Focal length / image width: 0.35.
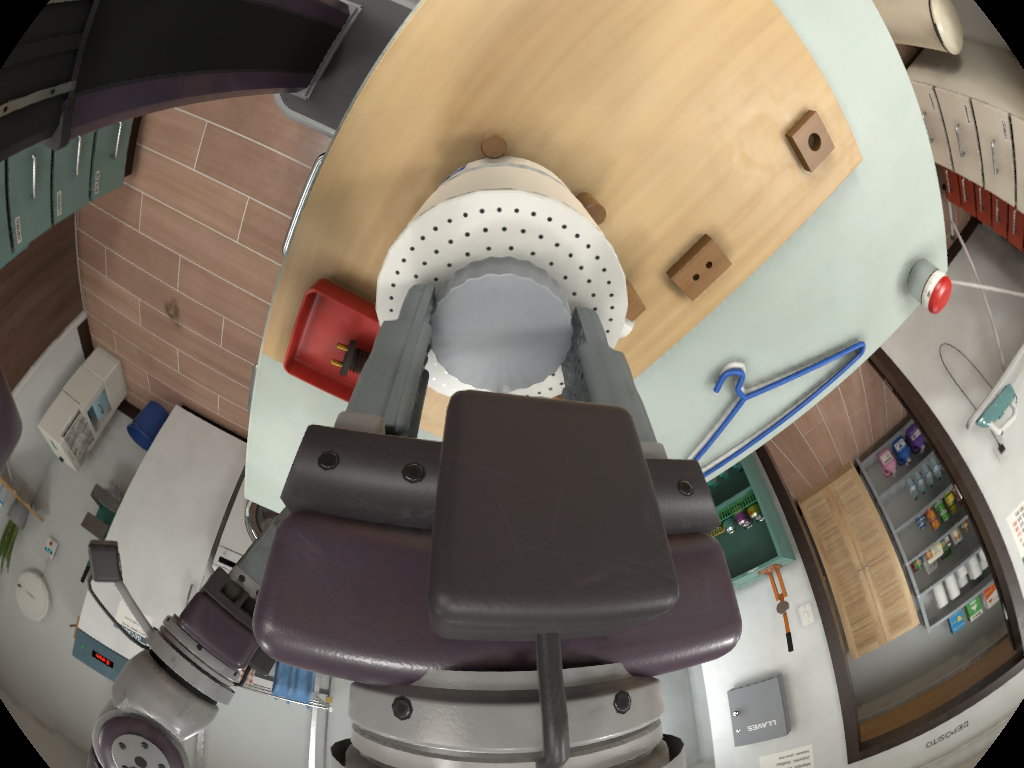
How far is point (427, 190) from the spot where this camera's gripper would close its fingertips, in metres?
0.148

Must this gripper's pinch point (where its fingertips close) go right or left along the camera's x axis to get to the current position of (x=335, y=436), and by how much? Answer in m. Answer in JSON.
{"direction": "left", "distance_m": 0.033}

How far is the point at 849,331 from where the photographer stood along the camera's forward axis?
34.0 cm

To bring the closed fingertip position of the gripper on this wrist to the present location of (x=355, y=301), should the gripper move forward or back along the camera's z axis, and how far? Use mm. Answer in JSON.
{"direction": "forward", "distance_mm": 121}

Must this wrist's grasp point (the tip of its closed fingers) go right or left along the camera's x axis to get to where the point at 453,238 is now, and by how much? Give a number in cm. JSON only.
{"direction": "left", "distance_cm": 1.8}

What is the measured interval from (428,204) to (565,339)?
8.2 centimetres

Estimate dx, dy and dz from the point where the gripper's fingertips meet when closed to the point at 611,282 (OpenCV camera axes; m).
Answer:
(0.047, -0.016, -0.011)

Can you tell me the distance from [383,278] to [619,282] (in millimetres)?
100

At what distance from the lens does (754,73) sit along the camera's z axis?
0.510 feet

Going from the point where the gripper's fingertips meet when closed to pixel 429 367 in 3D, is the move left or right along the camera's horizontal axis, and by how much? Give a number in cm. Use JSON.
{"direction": "left", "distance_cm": 3.6}

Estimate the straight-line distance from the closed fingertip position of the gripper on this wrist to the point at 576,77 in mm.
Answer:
185

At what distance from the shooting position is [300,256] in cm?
25.8

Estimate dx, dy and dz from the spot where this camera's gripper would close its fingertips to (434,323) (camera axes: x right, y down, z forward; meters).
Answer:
(-0.026, 0.003, -0.016)

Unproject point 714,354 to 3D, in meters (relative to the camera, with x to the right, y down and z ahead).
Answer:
(0.230, -0.034, 0.367)

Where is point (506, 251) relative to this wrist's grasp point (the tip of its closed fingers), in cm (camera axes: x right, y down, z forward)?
(0.2, -2.5, -2.0)

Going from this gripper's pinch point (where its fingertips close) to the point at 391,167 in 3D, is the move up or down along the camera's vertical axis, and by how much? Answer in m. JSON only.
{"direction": "up", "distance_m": 0.128}

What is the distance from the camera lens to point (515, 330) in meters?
0.143

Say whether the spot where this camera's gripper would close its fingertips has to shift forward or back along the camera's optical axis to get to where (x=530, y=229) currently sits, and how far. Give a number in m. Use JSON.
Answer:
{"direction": "back", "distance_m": 0.026}

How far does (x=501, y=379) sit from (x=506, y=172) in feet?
0.319

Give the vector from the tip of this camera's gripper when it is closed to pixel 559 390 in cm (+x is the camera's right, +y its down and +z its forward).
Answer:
(2.9, 3.0, 3.2)
